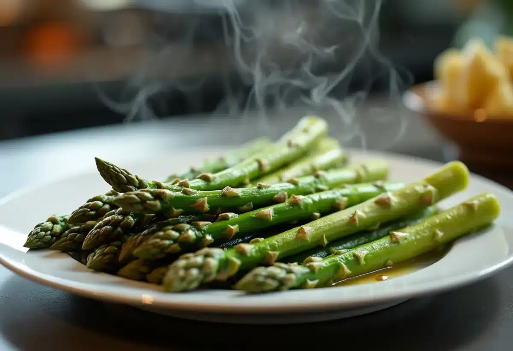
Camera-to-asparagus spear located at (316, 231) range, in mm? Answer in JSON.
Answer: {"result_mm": 419}
